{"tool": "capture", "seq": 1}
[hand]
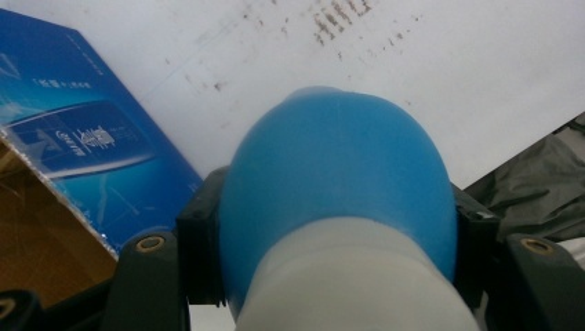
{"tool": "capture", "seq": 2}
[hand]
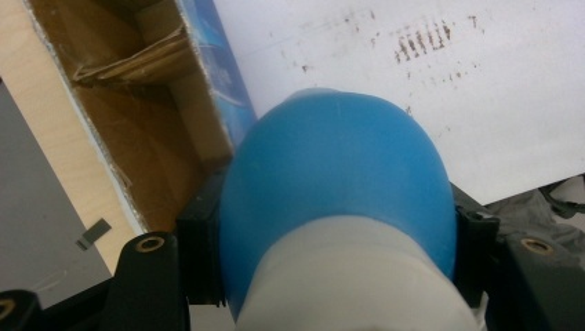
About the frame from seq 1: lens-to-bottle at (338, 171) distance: 7.1cm
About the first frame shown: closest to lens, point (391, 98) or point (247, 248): point (247, 248)
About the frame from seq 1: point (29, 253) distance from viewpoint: 23.1cm
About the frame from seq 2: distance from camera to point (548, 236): 49.5cm
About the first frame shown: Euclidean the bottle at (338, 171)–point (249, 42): 27.2cm
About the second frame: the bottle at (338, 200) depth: 6.7cm
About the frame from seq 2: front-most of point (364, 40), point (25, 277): point (364, 40)
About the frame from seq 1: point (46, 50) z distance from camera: 23.8cm
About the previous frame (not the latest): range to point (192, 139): 33.0cm
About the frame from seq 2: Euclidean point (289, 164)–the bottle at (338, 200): 1.4cm
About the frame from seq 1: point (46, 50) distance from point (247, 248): 27.4cm
